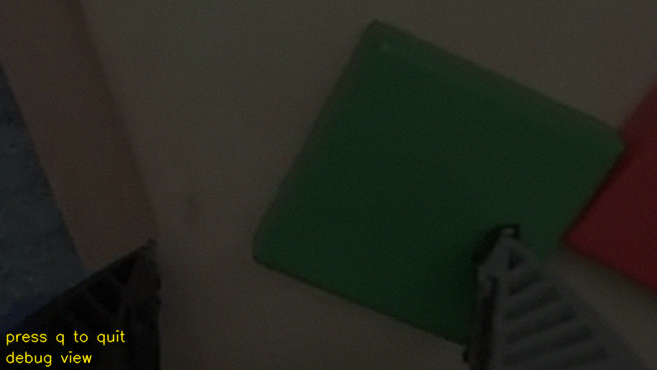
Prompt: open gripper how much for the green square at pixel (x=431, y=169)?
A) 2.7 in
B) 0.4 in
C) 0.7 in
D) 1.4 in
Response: D)

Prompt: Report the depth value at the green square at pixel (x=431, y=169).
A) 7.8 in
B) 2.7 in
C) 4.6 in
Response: C)

